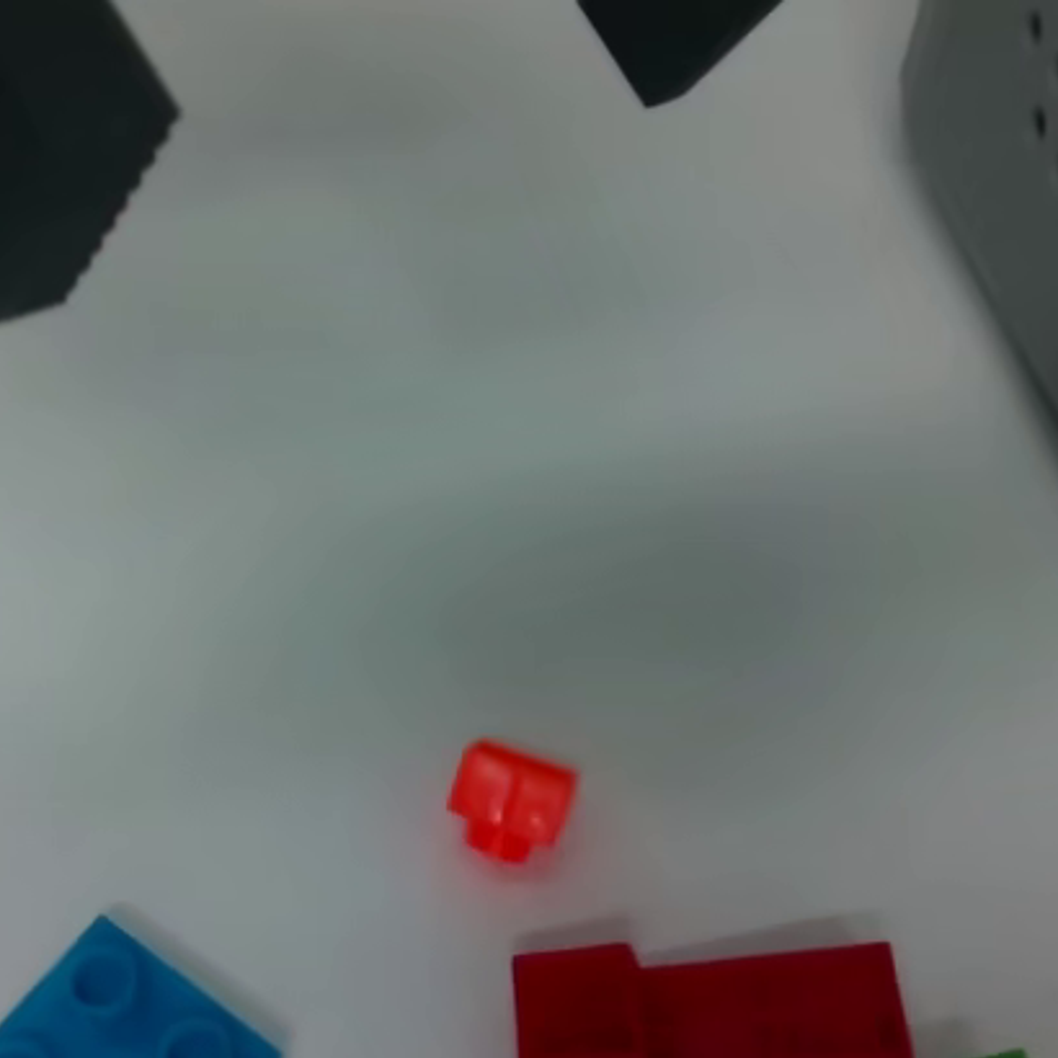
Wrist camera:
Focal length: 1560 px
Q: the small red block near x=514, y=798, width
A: 0.6 inches.
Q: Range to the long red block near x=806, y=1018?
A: 7.9 inches.
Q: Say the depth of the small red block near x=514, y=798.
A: 8.5 inches.
